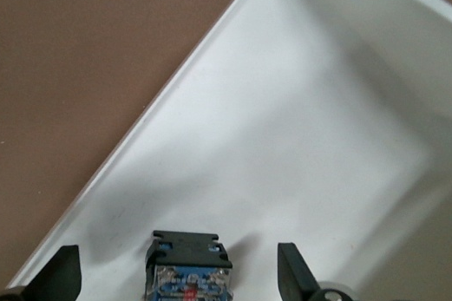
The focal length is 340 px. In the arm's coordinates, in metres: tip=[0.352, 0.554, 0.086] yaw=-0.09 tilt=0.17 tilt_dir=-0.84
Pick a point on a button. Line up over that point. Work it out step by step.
Button: pixel (186, 283)
Going straight down, the gripper lands at: (178, 249)
Offset right in the image ≈ 0.001 m
Offset up in the image ≈ 0.000 m
Image right, in the arm's axes = (cos(yaw), sin(yaw)) = (cos(-0.09), sin(-0.09)) = (0.996, -0.090)
Image up, in the arm's axes = (-sin(yaw), cos(yaw)) = (0.090, 0.996)
Move = offset right * image right + offset up * image up = 0.001 * (0.996, -0.090) + 0.000 * (0.090, 0.996) = (0.001, 0.000) m
New position = tip + move = (0.352, 0.554) + (0.001, 0.000) = (0.353, 0.554) m
Distance to move = sqrt(0.001^2 + 0.000^2) = 0.001 m
Lined up before the move (within 0.02 m)? 0.001 < 0.02, so yes
